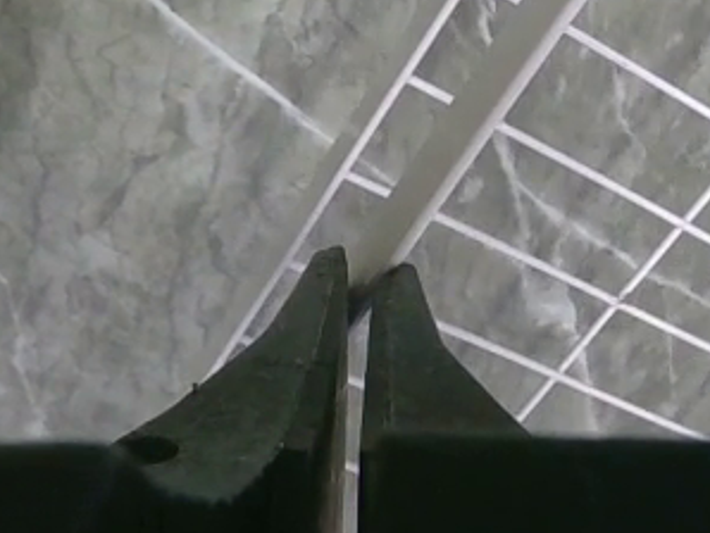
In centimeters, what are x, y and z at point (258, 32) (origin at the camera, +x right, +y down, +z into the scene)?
(-2.4, -6.0, 23.4)

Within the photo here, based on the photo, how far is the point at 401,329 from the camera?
111 millimetres

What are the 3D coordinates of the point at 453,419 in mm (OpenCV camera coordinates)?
(9, 14, 86)

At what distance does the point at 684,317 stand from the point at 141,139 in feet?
0.592

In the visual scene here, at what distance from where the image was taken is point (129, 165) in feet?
0.830

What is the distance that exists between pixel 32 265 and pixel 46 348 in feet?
0.099

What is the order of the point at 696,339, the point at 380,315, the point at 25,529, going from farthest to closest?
the point at 696,339 → the point at 380,315 → the point at 25,529

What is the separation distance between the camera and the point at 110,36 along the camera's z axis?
23.1 cm

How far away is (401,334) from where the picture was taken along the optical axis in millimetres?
109

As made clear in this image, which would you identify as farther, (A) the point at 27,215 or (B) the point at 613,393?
(B) the point at 613,393

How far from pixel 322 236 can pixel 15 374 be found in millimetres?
103

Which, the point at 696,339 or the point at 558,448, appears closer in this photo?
the point at 558,448

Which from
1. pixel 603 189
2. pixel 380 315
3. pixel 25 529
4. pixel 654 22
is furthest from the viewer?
pixel 603 189

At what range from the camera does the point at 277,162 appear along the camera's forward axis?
257 millimetres

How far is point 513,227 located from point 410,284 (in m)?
0.152

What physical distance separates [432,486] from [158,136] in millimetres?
225

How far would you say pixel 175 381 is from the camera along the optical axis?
0.980 feet

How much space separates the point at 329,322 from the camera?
0.376 ft

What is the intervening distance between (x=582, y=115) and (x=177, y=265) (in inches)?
4.83

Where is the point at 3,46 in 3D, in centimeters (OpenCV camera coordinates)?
(-8.7, -5.5, 23.0)

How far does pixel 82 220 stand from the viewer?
10.28 inches

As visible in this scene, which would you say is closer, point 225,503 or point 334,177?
point 225,503

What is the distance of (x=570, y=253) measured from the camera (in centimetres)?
28.5
